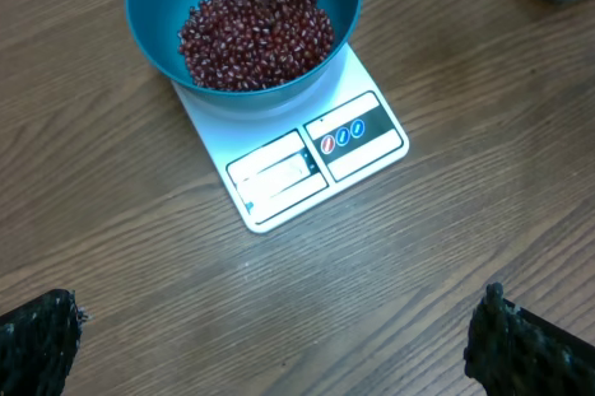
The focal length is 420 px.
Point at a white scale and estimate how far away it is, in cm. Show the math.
Position in the image: (294, 149)
Edges: (213, 160), (370, 79)
Apparent size = sqrt((370 - 213)^2 + (160 - 79)^2) = 177 px
Actual size ≈ 15.1 cm
Depth = focal length * actual size / apparent size = 420 * 15.1 / 177 = 35.8 cm
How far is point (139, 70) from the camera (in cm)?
39.4
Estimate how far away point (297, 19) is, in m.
0.34
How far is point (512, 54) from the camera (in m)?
0.38
